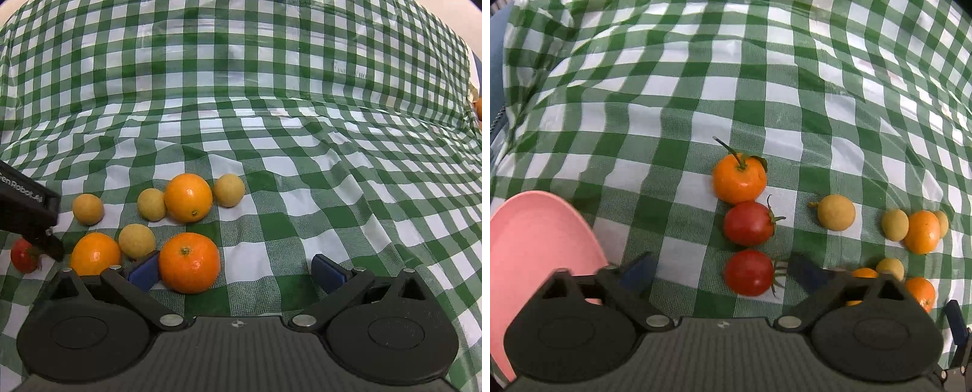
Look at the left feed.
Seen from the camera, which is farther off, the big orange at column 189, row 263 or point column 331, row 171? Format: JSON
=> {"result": "point column 331, row 171"}
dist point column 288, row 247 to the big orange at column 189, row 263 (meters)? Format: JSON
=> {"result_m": 0.075}
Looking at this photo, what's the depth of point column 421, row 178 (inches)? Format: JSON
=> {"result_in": 9.6}
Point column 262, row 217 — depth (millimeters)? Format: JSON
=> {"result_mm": 182}
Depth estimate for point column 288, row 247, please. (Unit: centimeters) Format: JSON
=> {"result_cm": 16.0}
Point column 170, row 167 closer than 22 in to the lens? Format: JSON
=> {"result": true}
